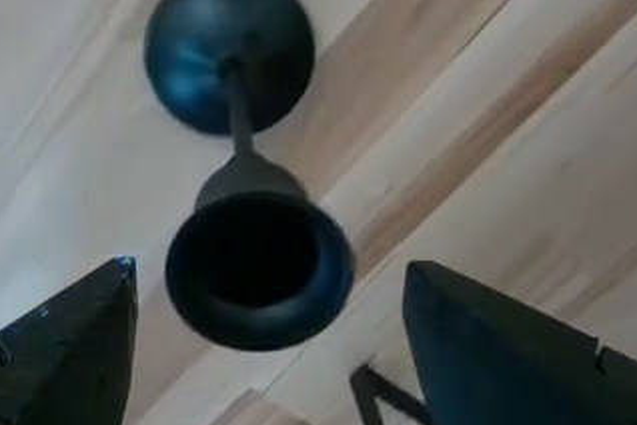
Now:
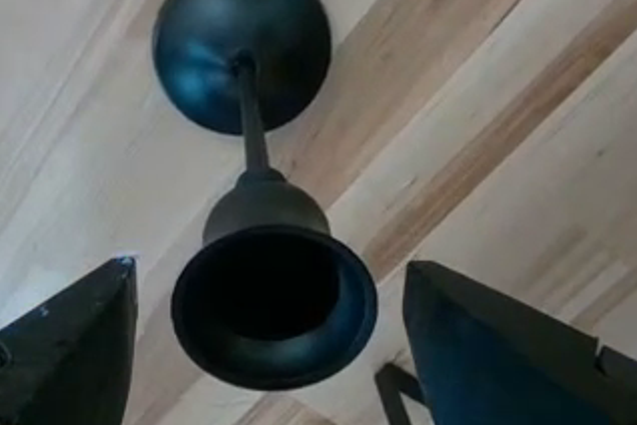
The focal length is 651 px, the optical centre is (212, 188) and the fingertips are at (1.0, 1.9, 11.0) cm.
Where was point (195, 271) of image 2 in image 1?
[187, 236]
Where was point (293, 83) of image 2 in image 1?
[278, 87]
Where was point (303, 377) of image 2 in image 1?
[288, 338]
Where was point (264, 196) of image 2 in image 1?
[251, 172]
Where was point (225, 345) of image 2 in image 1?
[214, 308]
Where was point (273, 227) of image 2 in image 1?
[259, 193]
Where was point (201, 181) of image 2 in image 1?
[189, 181]
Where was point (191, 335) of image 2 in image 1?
[183, 299]
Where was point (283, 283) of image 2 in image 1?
[270, 251]
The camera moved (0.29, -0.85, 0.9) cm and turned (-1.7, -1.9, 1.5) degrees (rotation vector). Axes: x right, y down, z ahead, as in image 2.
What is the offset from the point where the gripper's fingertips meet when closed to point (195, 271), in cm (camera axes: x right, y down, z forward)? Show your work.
In image 1: (187, 236)
Lens distortion: small
Corrected for the turn = (187, 236) rotated by (1.7, 1.9, -1.5) degrees = (210, 217)
Shift in y = 217 - 271 = -54 px
Pixels from centre = 217 - 188 = 29 px
Depth = (focal length * move down - pixels from centre * move ahead) / shift = (651 * (-0.85) - 29 * 0.9) / (-54) = (-553.35 - 26.1) / (-54) = -579.45 / (-54) = 10.7 cm
Right of the camera = (x - centre x) * depth / focal length = (195 - 212) * 10.7 / 651 = -0.3 cm
Down from the camera = (y - centre y) * depth / focal length = (271 - 188) * 10.7 / 651 = 1.4 cm
Offset = (right, down, depth) - fingertips = (-0.3, 1.4, 10.7) - (1.0, 1.9, 11.0) = (-1.3, -0.5, -0.3) cm
Between the fingers? yes
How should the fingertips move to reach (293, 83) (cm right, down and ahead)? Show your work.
In image 1: (278, 87)
Lens distortion: small
Corrected for the turn = (278, 87) rotated by (1.7, 1.9, -1.5) degrees = (297, 65)
Shift in y = 65 - 83 = -18 px
Pixels from centre = 65 - 188 = -123 px
Depth = (focal length * move down - pixels from centre * move ahead) / shift = (651 * (-0.85) - (-123) * 0.9) / (-18) = (-553.35 - (-110.7)) / (-18) = -442.65 / (-18) = 24.6 cm
Right of the camera = (x - centre x) * depth / focal length = (293 - 212) * 24.6 / 651 = 3.1 cm
Down from the camera = (y - centre y) * depth / focal length = (83 - 188) * 24.6 / 651 = -4.0 cm
Offset = (right, down, depth) - fingertips = (3.1, -4.0, 24.6) - (1.0, 1.9, 11.0) = (2.1, -5.9, 13.6) cm
Between the fingers? no
